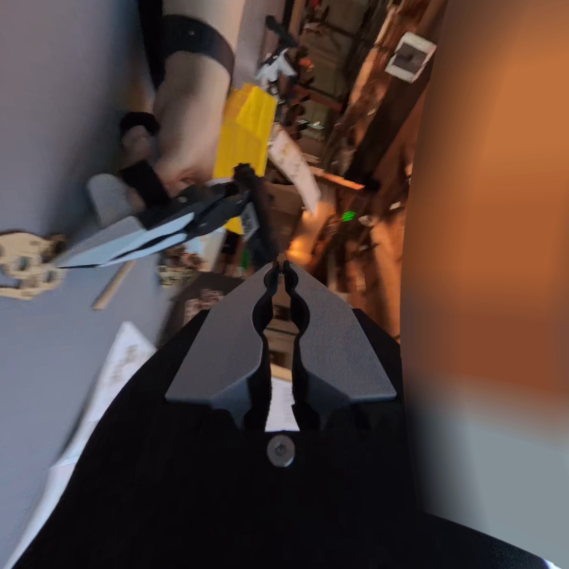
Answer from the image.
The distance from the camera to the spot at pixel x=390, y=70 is 219 centimeters.
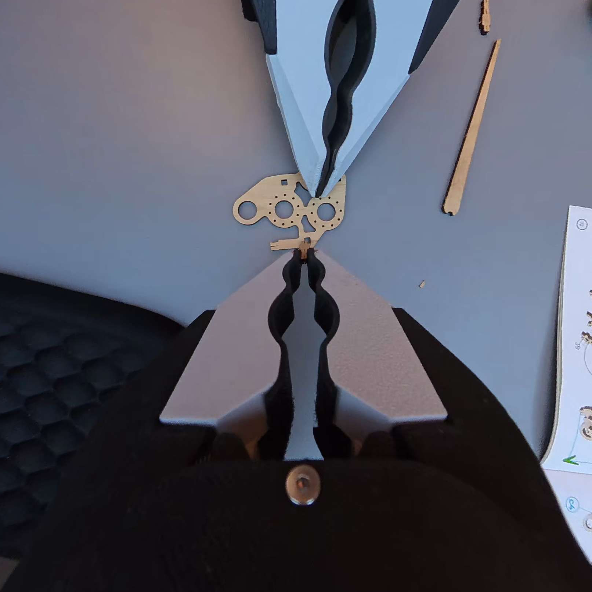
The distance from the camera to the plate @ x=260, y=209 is 16 centimeters.
